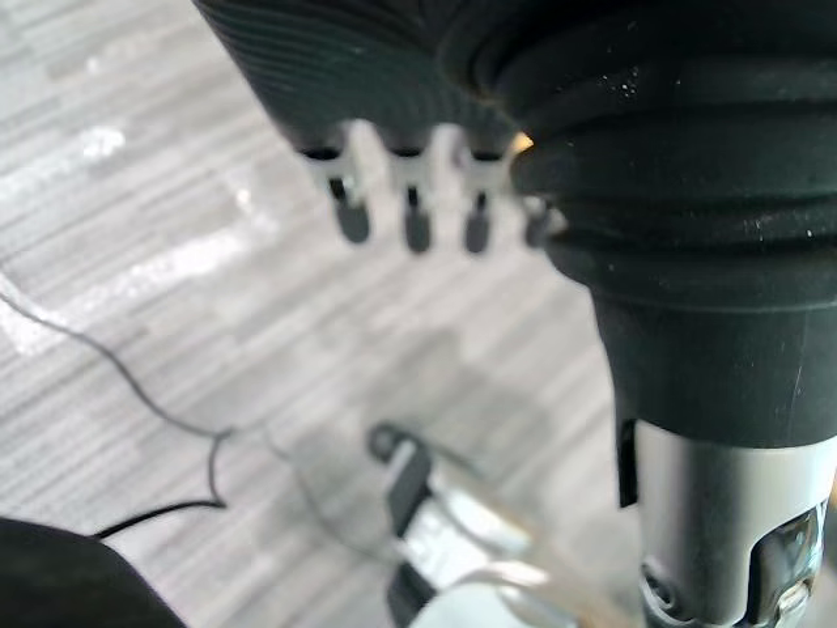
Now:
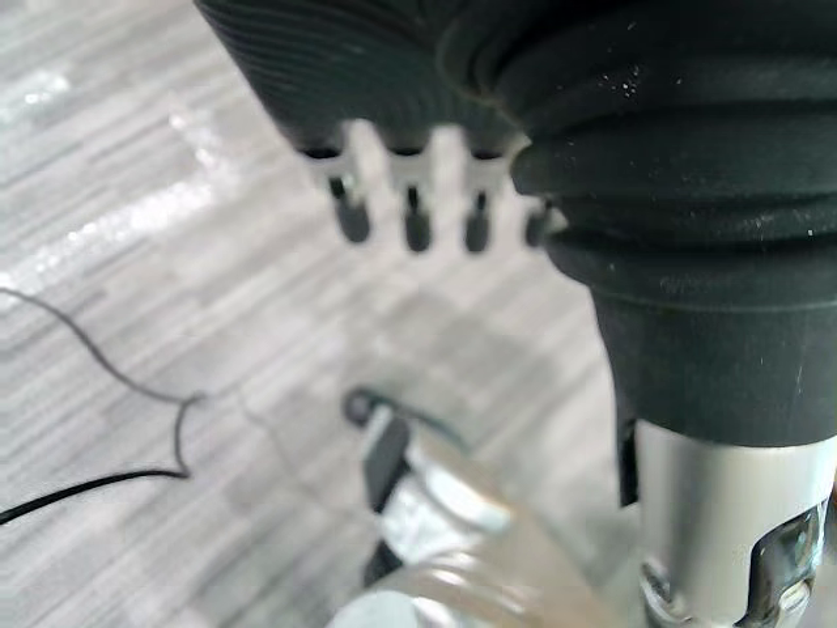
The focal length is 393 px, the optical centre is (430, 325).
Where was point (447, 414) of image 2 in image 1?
[467, 452]
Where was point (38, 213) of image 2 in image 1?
[90, 256]
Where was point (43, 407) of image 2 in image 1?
[83, 438]
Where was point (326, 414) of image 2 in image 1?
[349, 450]
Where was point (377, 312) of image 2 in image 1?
[397, 353]
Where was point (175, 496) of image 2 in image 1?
[203, 529]
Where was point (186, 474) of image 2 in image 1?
[219, 505]
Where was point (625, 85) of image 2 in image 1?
on the gripper
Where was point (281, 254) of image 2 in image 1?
[312, 296]
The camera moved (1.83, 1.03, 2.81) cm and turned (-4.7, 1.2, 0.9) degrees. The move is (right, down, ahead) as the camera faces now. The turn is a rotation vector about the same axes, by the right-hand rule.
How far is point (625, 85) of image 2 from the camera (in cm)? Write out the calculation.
Match in image 1: it moves with the camera, so can't triangulate
Estimated depth ≈ 5.4 cm
